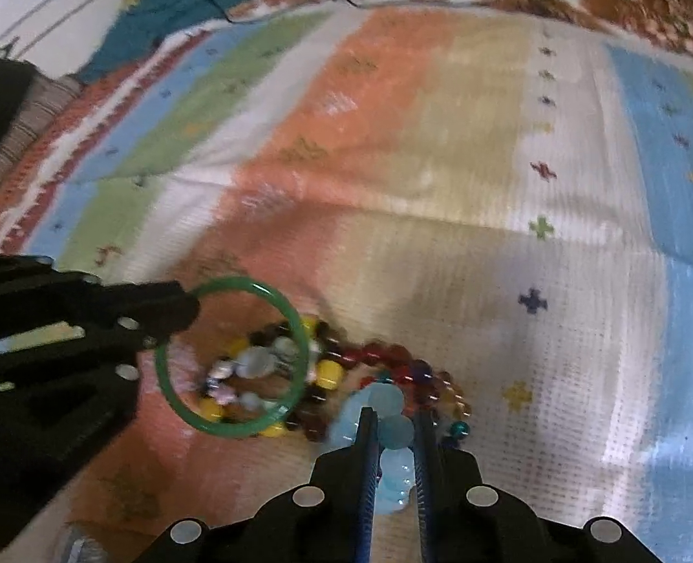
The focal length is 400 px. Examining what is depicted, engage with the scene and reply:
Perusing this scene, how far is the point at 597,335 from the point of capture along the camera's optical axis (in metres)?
0.181

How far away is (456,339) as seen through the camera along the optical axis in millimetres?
200

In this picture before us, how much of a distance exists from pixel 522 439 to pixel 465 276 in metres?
0.097

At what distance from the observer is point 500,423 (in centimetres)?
17.0

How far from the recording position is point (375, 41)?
409mm

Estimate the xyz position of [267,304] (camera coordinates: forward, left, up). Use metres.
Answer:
(0.235, 0.047, -0.013)

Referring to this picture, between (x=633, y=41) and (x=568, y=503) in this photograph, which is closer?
(x=568, y=503)

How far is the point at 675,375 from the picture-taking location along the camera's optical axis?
0.157m

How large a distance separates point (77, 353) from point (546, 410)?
196 millimetres

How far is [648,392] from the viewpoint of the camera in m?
0.157

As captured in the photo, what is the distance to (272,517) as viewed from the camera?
0.068 m

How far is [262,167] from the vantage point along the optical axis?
1.011 feet

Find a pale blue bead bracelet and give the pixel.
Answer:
(390, 405)

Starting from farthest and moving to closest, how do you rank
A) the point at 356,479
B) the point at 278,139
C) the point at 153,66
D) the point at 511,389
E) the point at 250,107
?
the point at 153,66 > the point at 250,107 > the point at 278,139 > the point at 511,389 > the point at 356,479

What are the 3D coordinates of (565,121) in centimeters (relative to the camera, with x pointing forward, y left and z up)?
(28.3, -18.0, 14.3)

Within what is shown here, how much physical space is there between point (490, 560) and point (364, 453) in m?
0.044

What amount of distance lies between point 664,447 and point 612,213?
0.513ft

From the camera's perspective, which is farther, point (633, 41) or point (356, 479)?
point (633, 41)
